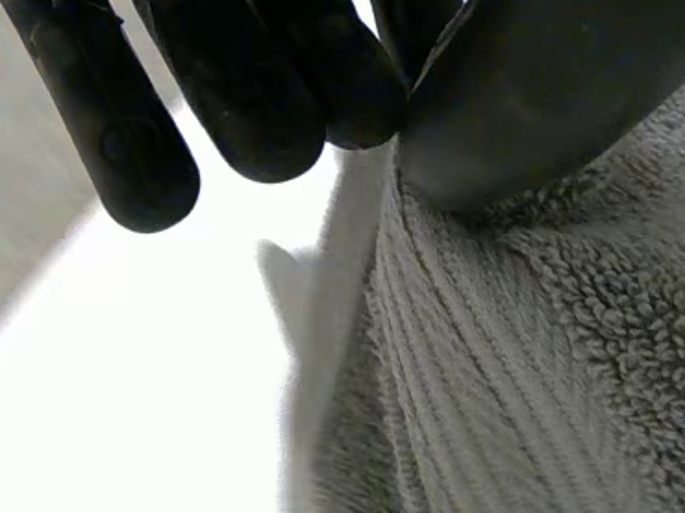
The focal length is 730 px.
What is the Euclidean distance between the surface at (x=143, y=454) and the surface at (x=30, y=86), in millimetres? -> It comes to 334 millimetres.
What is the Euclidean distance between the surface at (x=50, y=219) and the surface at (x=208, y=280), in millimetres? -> It comes to 232 millimetres.
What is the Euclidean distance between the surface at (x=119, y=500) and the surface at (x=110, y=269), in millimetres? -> It comes to 208 millimetres.
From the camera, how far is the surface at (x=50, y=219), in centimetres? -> 63.4 centimetres or so.
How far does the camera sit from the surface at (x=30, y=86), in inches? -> That's 23.2 inches.
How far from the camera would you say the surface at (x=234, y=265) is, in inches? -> Depth: 18.5 inches.
